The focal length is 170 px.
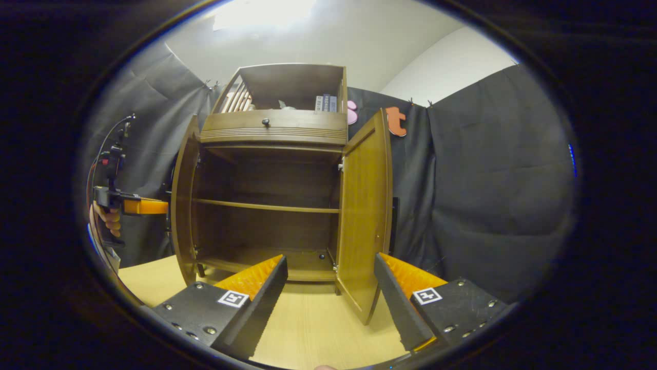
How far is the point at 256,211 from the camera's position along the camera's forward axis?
2.613 ft

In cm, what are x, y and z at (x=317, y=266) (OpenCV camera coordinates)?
(-5.1, 38.1, 64.1)

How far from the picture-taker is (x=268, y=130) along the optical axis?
19.64 inches

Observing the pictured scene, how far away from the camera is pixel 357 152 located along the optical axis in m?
0.40

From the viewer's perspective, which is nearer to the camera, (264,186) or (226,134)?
(226,134)

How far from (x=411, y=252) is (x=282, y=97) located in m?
1.48

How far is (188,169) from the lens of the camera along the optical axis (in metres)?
0.40

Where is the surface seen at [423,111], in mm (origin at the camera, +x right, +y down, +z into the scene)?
(813, -758, 1104)

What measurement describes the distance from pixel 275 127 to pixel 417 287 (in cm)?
57.8

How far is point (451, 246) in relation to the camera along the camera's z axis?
762mm

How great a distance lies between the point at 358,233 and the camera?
36.0cm

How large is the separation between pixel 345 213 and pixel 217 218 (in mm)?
589

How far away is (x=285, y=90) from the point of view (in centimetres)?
82.8

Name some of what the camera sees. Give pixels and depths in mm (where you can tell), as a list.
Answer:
- brown wooden shoe cabinet (272, 128): 502 mm
- table (308, 324)

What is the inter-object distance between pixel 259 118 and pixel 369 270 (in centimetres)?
60.8

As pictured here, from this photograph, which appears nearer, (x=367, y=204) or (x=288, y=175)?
(x=367, y=204)

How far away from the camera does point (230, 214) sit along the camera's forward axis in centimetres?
76.3

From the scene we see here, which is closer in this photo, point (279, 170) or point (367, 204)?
point (367, 204)
